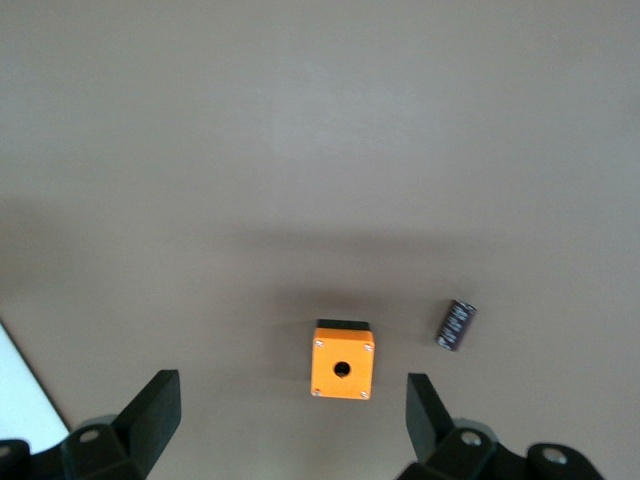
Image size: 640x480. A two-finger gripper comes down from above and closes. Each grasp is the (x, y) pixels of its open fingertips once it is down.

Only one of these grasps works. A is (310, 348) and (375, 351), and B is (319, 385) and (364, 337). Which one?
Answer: A

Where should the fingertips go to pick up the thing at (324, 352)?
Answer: [[307, 355], [377, 359]]

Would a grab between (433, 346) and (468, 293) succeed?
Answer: Yes

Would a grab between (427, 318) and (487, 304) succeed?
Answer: Yes

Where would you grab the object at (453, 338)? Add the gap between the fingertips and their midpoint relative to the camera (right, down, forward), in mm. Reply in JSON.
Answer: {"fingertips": [[438, 311], [470, 331]], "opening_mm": 51, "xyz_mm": [174, 106, 510]}

